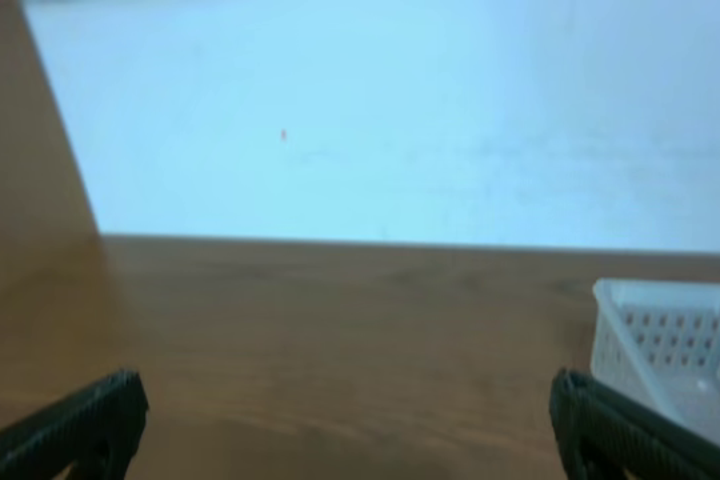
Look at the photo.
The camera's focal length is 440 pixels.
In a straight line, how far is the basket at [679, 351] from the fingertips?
16.6 inches

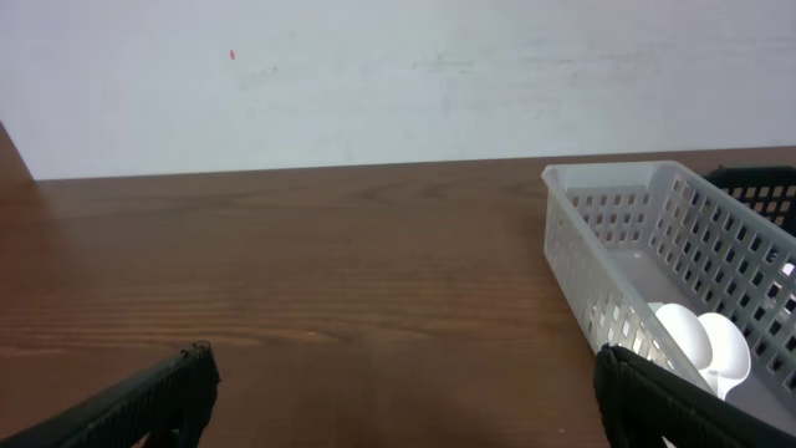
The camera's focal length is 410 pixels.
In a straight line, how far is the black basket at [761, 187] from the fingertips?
16.6 inches

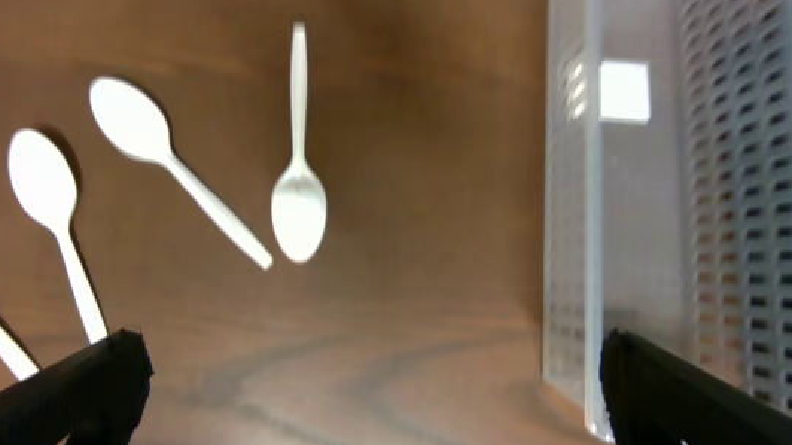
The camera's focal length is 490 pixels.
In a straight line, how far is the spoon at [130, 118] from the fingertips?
11.9 inches

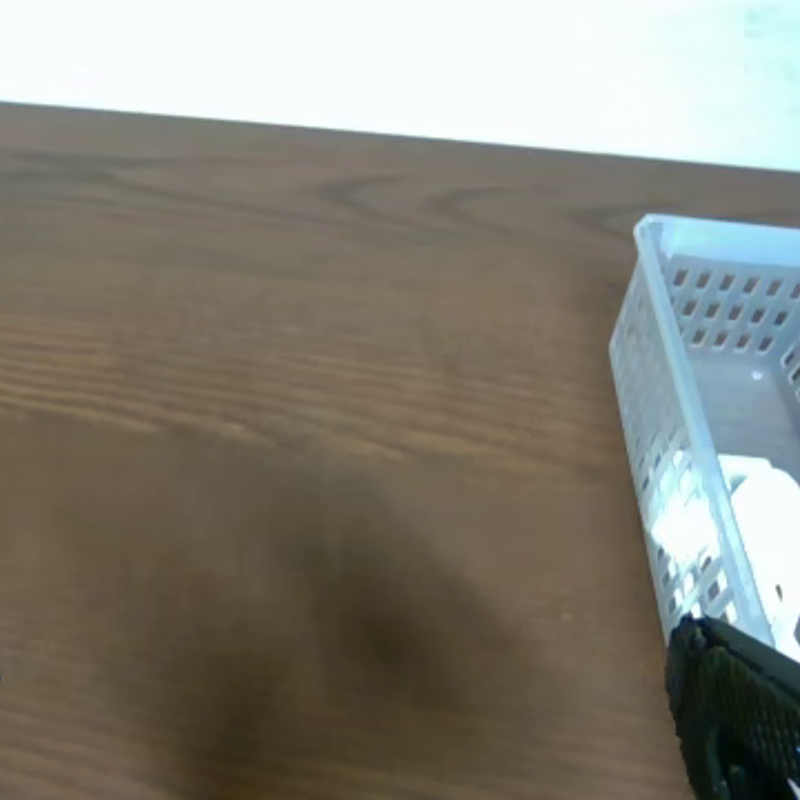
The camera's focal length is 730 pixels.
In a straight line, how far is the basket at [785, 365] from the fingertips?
17.3 inches

